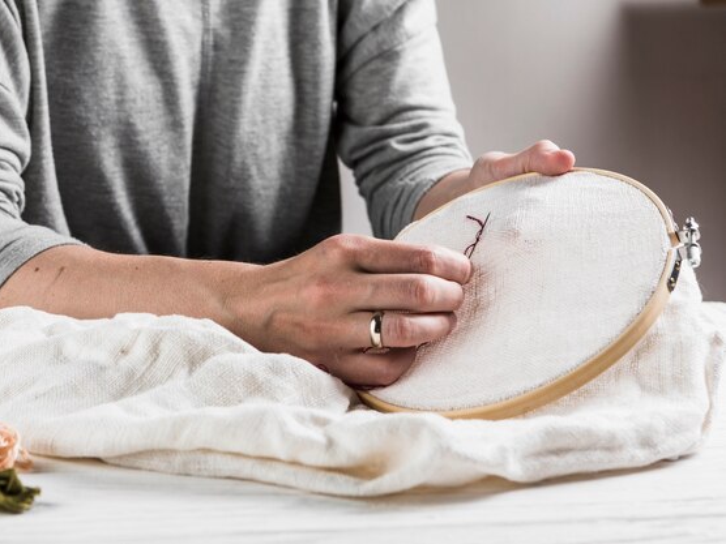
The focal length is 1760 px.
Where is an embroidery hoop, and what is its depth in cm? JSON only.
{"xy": [598, 359], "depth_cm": 99.5}
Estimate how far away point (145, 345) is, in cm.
107.1
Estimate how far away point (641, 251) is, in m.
1.04
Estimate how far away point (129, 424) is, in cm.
95.6
